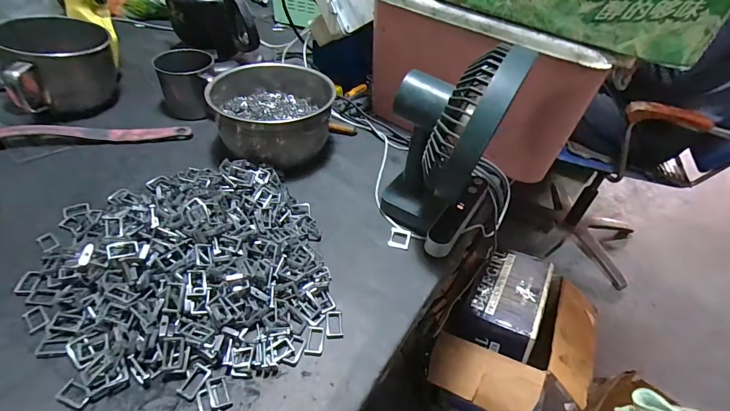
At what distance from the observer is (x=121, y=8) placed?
84.1 cm

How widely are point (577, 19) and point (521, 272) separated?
0.556 meters

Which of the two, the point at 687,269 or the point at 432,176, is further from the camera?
the point at 687,269

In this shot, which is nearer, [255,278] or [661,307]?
[255,278]

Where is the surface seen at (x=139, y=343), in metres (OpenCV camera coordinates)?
(-0.186, 0.114, 0.314)

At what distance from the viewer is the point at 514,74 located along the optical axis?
32.0 cm

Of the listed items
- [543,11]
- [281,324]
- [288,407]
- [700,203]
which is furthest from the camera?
[700,203]

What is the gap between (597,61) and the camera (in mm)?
390

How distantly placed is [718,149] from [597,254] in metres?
0.478

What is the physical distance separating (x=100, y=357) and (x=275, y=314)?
0.140 metres

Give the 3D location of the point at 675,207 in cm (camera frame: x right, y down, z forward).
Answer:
(137.1, 0.7, 168.1)

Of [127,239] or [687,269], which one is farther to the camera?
[687,269]

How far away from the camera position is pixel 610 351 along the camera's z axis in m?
1.201

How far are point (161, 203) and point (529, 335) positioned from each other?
25.12 inches

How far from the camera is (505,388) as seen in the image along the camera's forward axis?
0.675 m

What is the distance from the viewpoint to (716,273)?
1.464 metres

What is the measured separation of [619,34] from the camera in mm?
371

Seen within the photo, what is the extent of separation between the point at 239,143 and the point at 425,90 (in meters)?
0.256

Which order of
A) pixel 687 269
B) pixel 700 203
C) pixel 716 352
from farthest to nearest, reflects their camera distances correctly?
pixel 700 203
pixel 687 269
pixel 716 352

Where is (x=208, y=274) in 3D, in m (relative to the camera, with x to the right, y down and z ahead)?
(-0.146, 0.064, 0.353)

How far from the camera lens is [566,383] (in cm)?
68.5

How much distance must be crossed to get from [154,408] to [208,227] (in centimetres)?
16.3

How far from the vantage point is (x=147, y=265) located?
1.144 ft
